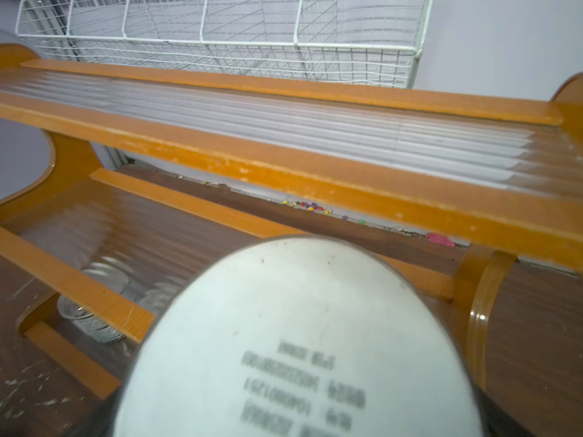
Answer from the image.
- how far past the point at (391, 182) is the point at (511, 31), depth-wise
Measure in mm.
= 200
- Does the point at (492, 246) sit beyond the 100 mm mark from the camera? Answer yes or no.
= No.
- Would you say the point at (71, 388) or the point at (581, 130) is farther from the camera?
= point at (71, 388)
- which one closer to camera, the point at (317, 126) or the point at (163, 319)?
= point at (163, 319)
- How far apart, point to point, are the point at (581, 130) and the point at (317, 126), in mm?
= 106
- How distant is the point at (492, 246) from the point at (391, 182), in mm?
= 30
